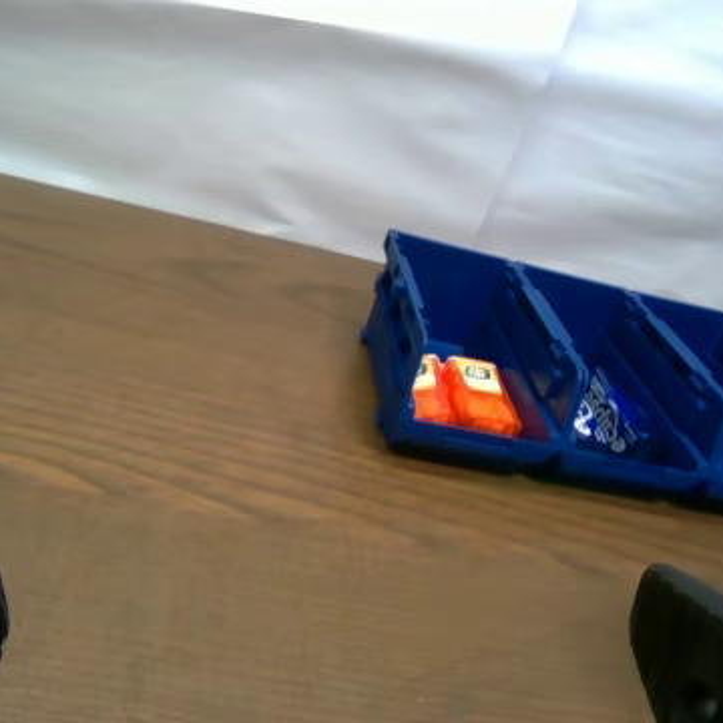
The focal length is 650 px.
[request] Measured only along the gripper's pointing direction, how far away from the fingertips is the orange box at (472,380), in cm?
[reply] That'd be 30.4 cm.
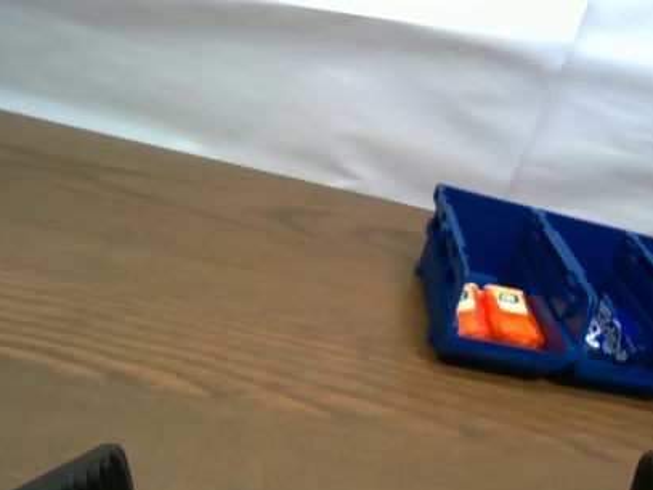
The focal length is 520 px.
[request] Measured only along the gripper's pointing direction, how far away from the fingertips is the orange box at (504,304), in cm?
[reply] That'd be 30.4 cm.
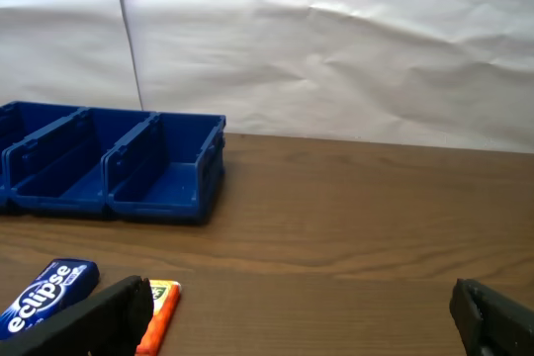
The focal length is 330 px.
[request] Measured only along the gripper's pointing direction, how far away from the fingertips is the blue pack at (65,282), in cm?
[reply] That'd be 11.8 cm.
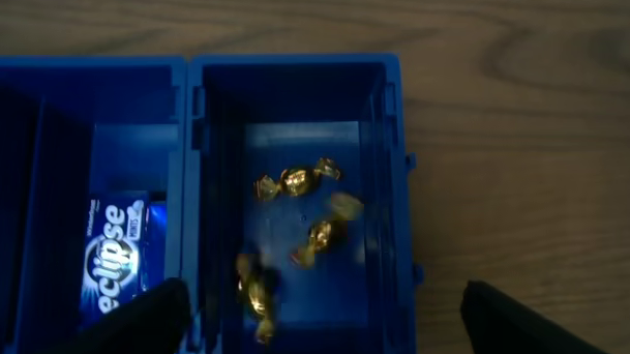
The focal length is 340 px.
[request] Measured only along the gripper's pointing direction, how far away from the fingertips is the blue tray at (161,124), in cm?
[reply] That'd be 14.3 cm.
